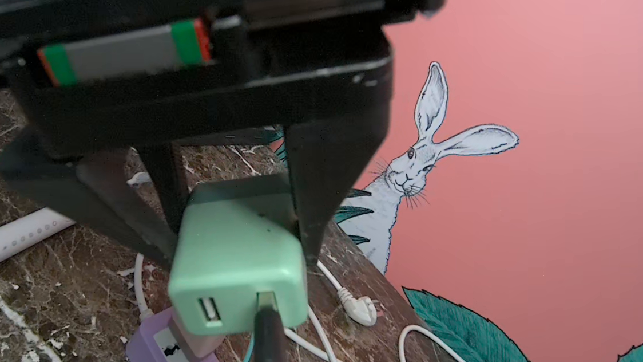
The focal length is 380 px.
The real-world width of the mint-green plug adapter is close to 0.037 m.
